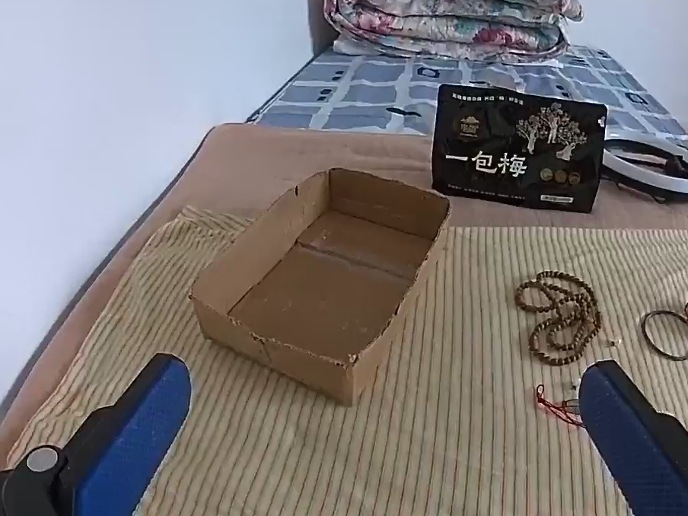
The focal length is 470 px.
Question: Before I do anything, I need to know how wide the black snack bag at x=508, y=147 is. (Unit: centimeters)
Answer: 15.1 cm

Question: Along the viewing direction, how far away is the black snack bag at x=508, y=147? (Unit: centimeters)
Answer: 61.3 cm

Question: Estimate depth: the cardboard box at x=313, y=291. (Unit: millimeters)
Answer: 477 mm

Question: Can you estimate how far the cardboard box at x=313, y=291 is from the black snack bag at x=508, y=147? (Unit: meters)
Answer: 0.327 m

